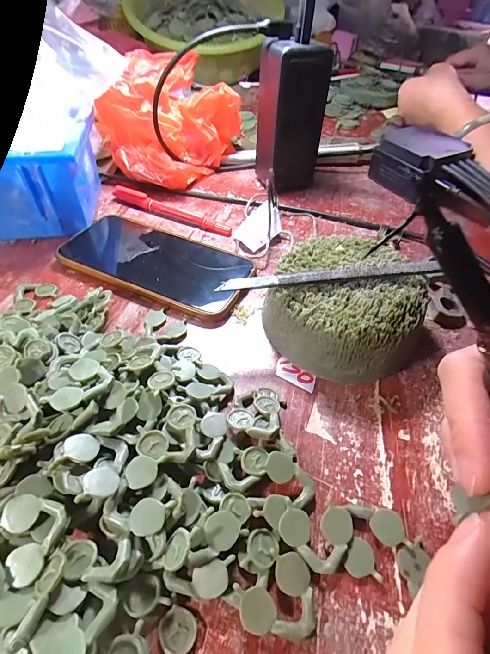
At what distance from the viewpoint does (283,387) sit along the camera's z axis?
23.0 centimetres

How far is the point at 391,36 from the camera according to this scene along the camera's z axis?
0.76 metres

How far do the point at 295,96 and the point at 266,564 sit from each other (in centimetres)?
37.7

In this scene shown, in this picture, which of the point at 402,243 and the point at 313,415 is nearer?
the point at 313,415

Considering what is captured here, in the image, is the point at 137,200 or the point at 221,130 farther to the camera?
the point at 221,130

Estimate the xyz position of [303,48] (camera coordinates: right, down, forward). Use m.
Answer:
(0.050, -0.240, 0.308)

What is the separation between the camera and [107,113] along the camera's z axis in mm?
364

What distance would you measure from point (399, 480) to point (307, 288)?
0.397 ft

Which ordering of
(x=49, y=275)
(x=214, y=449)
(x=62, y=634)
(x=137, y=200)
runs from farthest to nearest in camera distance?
1. (x=137, y=200)
2. (x=49, y=275)
3. (x=214, y=449)
4. (x=62, y=634)

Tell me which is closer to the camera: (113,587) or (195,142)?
(113,587)

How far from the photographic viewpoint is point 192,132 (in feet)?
1.32

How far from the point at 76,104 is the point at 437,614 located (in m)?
0.42

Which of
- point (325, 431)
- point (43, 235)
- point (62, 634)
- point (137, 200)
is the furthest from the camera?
point (137, 200)

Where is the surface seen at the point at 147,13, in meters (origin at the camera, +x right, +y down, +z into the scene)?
(-0.174, -0.562, 0.643)

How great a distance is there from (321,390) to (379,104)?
56.5 cm

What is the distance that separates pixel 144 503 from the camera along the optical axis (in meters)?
0.16

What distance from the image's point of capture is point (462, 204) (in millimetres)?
369

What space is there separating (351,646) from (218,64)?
718 mm

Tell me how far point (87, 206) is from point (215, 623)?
322mm

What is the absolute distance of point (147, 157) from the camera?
38.0 centimetres

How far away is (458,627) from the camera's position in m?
0.08

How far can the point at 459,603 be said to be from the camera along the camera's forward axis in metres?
0.08

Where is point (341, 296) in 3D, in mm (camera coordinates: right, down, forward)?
(61, -19, 226)
